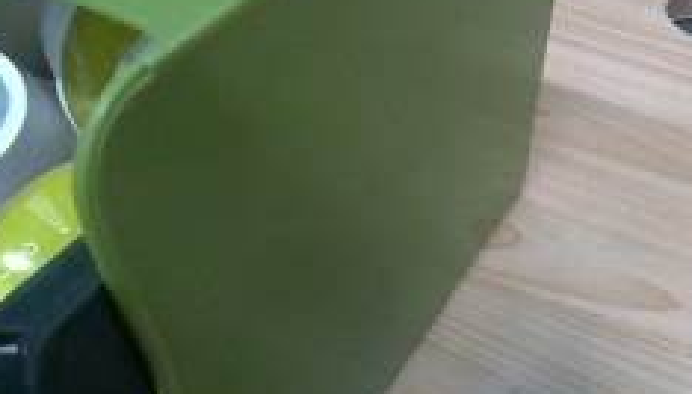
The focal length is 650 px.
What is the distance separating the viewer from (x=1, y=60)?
148 millimetres

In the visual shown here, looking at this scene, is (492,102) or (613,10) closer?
(492,102)

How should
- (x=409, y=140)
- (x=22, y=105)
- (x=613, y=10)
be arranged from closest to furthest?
1. (x=409, y=140)
2. (x=22, y=105)
3. (x=613, y=10)

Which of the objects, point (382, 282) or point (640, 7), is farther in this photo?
point (640, 7)

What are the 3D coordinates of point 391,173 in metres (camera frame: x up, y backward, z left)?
(0.004, -0.122, -0.009)

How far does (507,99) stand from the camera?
0.17 meters

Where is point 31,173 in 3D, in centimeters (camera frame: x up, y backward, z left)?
(0.5, -14.9, 7.2)

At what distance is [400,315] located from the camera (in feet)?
0.52

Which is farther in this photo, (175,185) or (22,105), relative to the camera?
(22,105)

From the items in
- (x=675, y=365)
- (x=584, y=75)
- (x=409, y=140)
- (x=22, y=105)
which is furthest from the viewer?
(x=584, y=75)

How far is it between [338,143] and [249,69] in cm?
2.7

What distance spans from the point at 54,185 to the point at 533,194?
0.490 ft

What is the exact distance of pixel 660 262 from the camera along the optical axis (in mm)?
195

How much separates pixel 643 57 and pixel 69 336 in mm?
263

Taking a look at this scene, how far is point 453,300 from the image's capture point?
19.3cm

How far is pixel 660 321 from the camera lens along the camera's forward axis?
0.18 metres

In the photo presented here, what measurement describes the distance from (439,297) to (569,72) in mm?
132

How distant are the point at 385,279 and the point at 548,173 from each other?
0.11 metres

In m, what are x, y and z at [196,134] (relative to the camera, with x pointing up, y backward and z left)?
(0.007, -0.073, 0.017)

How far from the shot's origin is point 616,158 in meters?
0.23

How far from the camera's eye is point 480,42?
13.5 cm

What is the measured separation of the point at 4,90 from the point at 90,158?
0.321 ft

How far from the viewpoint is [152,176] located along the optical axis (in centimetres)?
7.0
